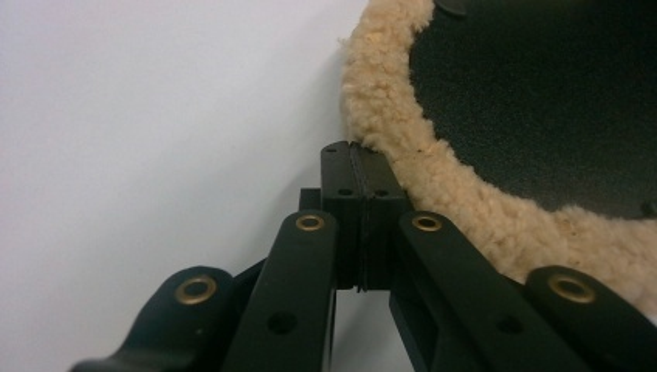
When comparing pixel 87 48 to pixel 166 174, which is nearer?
pixel 166 174

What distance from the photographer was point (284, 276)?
6.0cm

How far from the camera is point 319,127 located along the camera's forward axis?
0.126 meters

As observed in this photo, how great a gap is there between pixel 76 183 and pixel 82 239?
21 millimetres

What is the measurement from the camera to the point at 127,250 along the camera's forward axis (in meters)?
0.105

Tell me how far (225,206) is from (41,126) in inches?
3.08

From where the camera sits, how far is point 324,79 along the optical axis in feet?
0.447

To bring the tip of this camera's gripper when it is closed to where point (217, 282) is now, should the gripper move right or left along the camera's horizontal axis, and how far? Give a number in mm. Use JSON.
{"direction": "left", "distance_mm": 25}

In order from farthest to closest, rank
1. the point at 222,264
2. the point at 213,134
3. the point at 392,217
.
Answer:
1. the point at 213,134
2. the point at 222,264
3. the point at 392,217

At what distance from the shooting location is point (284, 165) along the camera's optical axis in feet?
0.390

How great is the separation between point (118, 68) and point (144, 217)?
69mm

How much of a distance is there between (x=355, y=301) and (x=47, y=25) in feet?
0.565

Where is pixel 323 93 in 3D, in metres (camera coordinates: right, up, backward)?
(-0.002, 0.037, -0.133)

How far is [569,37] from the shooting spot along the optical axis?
5.05 inches

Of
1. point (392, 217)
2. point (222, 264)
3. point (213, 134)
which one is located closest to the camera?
point (392, 217)

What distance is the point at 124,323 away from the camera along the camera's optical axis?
0.096 meters

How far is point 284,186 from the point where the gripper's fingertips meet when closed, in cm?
2.2

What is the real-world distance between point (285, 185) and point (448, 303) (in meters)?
0.073

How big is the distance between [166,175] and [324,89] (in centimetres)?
6.7

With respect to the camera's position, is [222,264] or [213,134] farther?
[213,134]

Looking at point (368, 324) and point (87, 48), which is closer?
point (368, 324)

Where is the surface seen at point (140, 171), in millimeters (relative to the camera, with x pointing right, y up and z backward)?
(-66, 5, -116)

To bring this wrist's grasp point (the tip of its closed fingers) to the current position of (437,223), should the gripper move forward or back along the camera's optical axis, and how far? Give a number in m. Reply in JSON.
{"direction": "back", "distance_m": 0.033}

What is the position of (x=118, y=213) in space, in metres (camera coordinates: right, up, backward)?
(-0.069, -0.009, -0.110)

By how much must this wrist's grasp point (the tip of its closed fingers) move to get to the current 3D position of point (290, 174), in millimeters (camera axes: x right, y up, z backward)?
(-18, -1, -10)

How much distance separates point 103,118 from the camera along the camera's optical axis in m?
0.125

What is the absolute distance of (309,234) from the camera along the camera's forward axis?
0.234 ft
